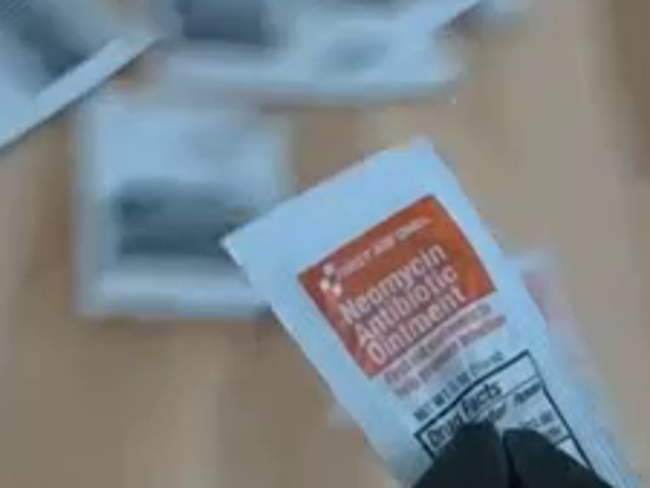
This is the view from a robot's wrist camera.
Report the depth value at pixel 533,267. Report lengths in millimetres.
264 mm
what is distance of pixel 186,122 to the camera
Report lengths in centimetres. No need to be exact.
24 cm
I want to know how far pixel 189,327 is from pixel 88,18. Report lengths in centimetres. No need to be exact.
8 cm
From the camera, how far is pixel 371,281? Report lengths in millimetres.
105 mm
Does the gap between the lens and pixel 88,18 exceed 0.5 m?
no
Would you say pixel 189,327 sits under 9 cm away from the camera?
no
